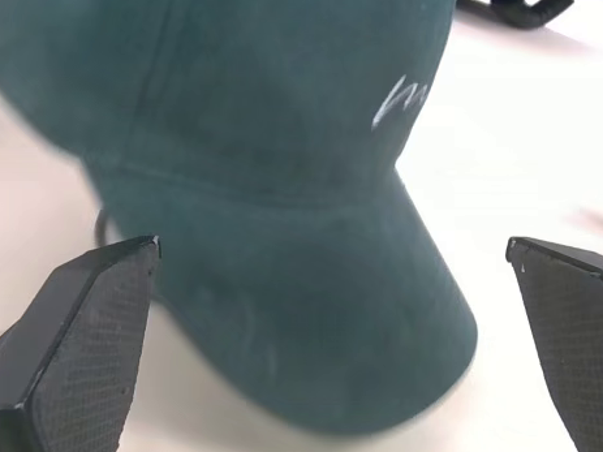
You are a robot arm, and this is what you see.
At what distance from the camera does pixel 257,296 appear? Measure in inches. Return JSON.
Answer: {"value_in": 6.0}
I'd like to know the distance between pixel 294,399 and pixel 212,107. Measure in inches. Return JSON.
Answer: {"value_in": 3.5}
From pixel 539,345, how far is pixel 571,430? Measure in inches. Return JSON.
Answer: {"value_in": 0.6}
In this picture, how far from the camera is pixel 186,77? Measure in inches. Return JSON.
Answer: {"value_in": 5.1}
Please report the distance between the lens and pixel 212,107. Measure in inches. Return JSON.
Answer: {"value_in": 5.3}
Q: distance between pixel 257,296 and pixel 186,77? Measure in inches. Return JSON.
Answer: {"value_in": 2.6}
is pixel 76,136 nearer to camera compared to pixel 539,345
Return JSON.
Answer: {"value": false}
